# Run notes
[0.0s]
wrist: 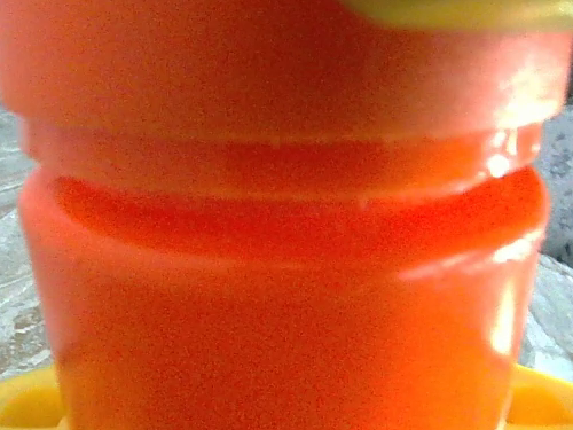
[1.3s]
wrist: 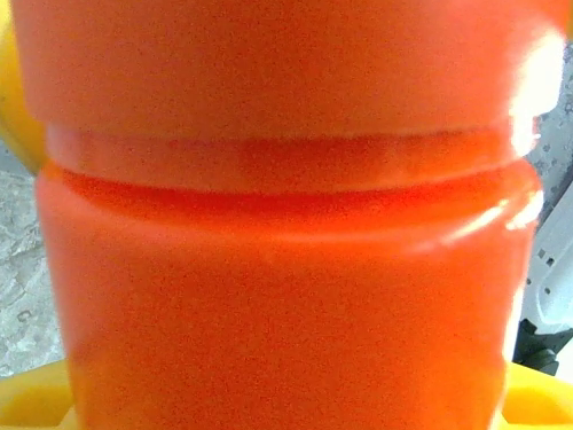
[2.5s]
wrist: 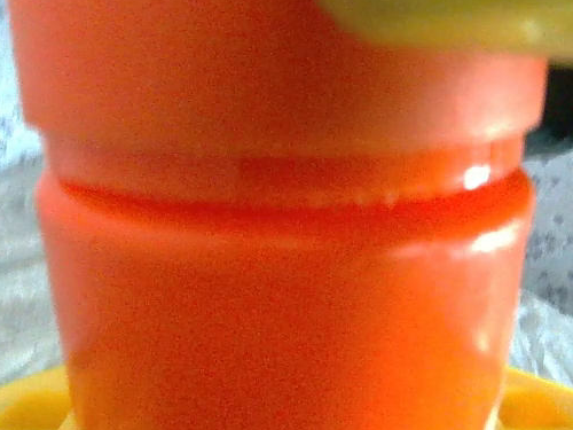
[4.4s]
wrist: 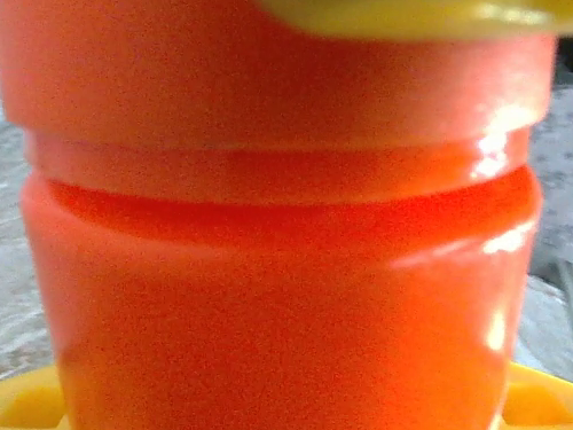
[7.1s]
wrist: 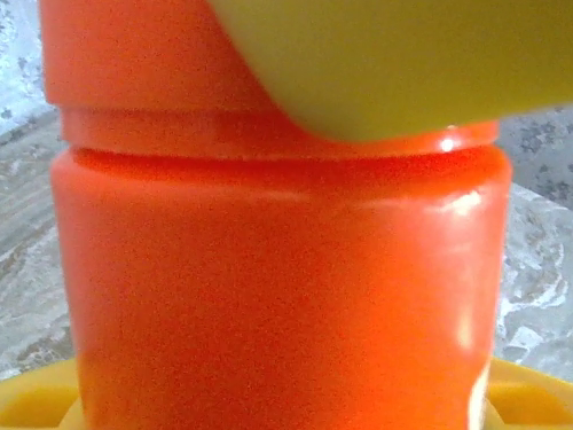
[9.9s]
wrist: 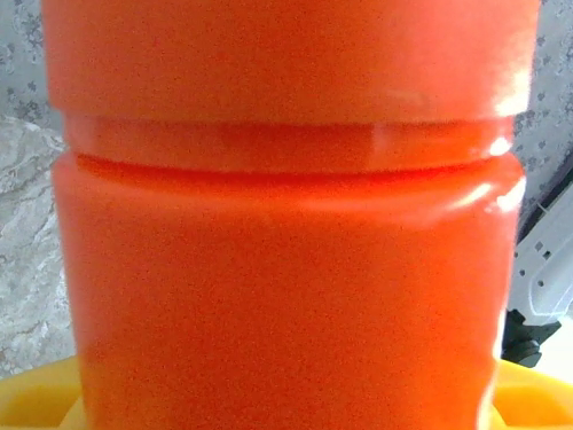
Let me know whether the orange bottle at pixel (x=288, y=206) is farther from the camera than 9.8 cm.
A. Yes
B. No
B
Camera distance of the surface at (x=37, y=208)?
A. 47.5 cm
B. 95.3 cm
A
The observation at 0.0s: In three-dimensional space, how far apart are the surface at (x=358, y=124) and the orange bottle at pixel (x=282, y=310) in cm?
2.0 cm
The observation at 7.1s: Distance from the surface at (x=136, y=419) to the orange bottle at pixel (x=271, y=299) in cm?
2.4 cm
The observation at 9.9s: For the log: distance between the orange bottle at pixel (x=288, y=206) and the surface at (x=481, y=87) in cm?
2.5 cm
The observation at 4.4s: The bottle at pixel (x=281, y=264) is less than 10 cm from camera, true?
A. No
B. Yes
B
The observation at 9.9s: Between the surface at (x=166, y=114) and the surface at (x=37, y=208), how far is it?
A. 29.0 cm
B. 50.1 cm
B
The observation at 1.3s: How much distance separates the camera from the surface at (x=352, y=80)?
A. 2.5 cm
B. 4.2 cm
B
